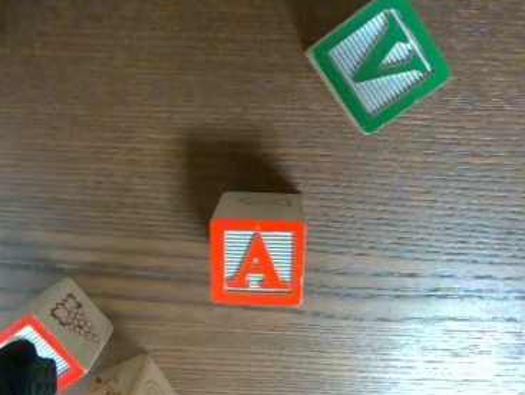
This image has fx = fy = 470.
I'm curious how wide the green-edged cube located at (377, 59) is.
3.0 centimetres
How far away does the green-edged cube located at (377, 59) sit from the point where this was shot?
13.3 centimetres
